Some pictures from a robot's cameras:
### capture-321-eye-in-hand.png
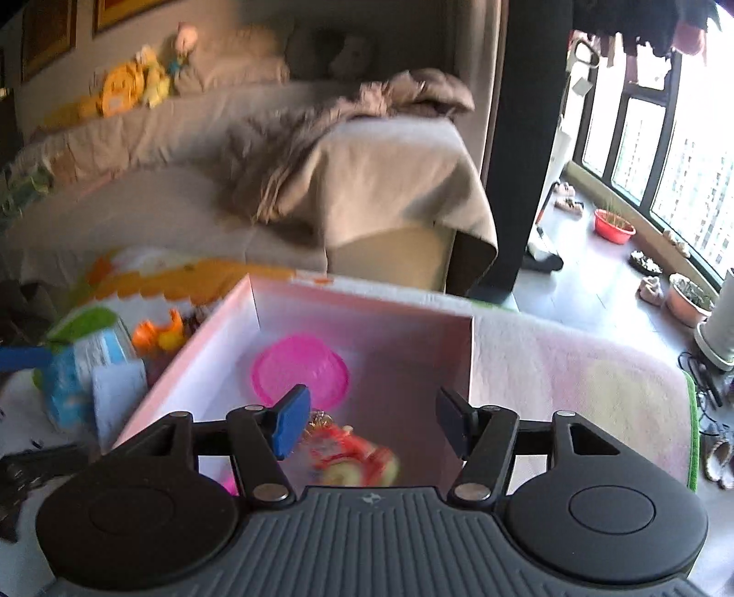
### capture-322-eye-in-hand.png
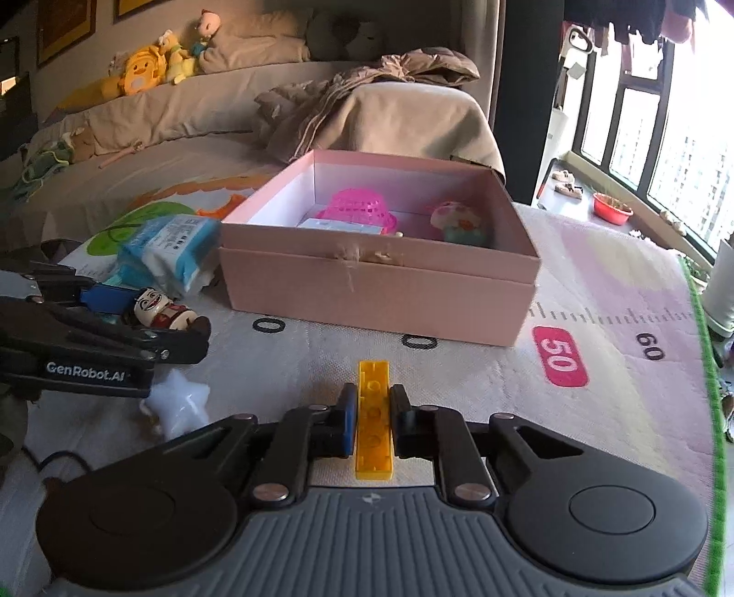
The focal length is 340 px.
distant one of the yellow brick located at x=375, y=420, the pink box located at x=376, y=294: the pink box
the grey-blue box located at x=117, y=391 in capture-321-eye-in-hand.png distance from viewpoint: 201 millimeters
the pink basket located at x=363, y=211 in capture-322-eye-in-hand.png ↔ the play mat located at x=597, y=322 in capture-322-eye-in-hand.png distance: 231 millimeters
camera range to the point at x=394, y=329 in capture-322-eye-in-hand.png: 219 millimeters
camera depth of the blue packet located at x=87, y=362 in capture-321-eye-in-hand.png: 218 millimeters
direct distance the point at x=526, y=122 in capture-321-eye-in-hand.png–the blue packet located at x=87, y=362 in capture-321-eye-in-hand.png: 1094 millimeters
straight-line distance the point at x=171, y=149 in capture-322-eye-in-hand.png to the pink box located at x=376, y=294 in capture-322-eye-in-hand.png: 1188 millimeters
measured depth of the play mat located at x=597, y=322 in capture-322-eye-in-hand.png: 240 millimeters
